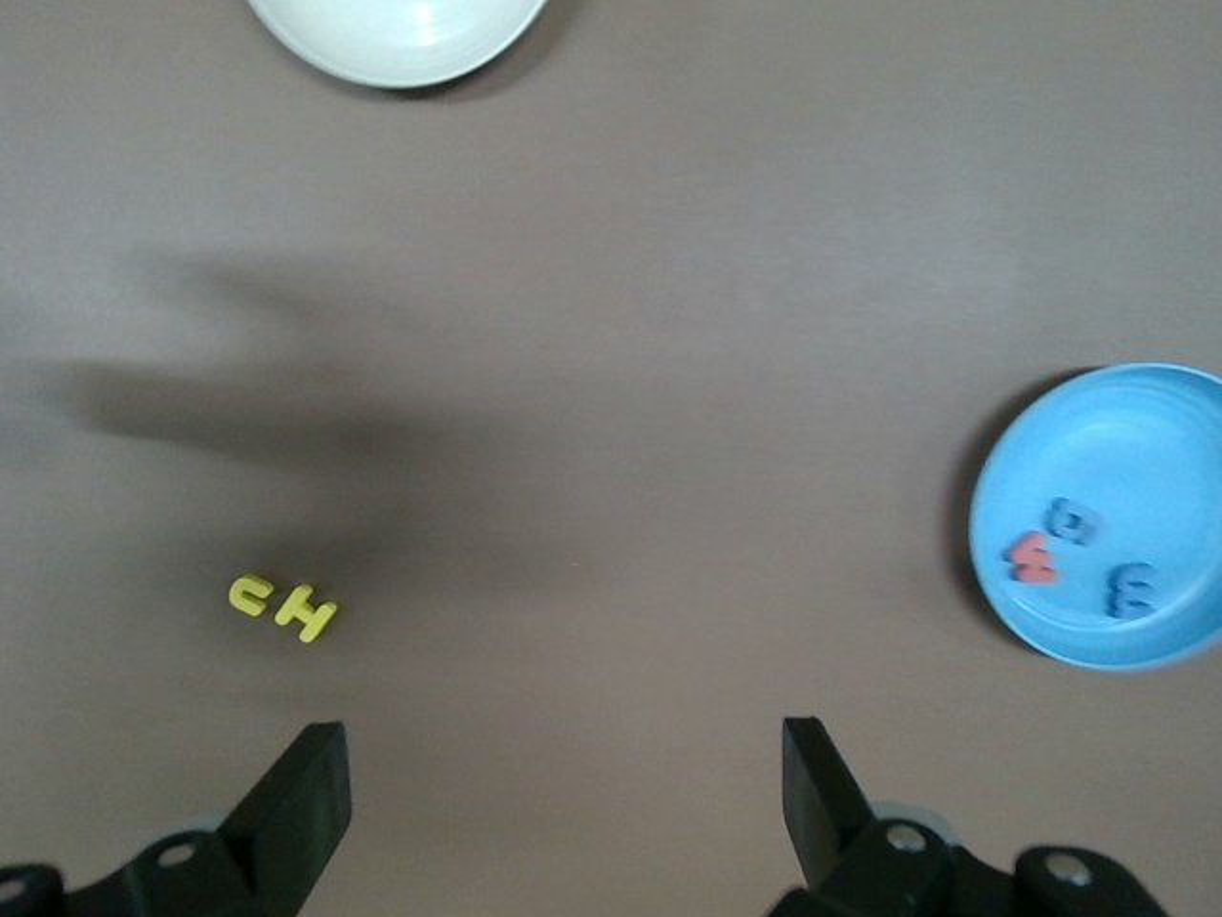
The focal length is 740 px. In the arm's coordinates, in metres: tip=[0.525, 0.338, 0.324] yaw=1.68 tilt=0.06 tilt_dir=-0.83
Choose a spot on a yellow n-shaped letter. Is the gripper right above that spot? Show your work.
Yellow n-shaped letter: at (249, 593)
Where the gripper would land: (617, 477)
Offset right in the picture ≈ -0.251 m
Offset up in the picture ≈ -0.076 m
Picture right, in the arm's axes = (cos(yaw), sin(yaw)) = (cos(1.68), sin(1.68)) = (-0.109, 0.994)
Picture up, in the arm's axes = (-sin(yaw), cos(yaw)) = (-0.994, -0.109)
Move = offset right · picture right + offset up · picture up = -0.251 · (-0.109, 0.994) + (-0.076) · (-0.994, -0.109) = (0.103, -0.241) m
Target = tip + move = (0.525, 0.338) + (0.103, -0.241) = (0.628, 0.097) m
Distance to move = √(0.103² + (-0.241)²) = 0.262 m
Lined up (within 0.02 m)? 0.262 ≥ 0.02, so no
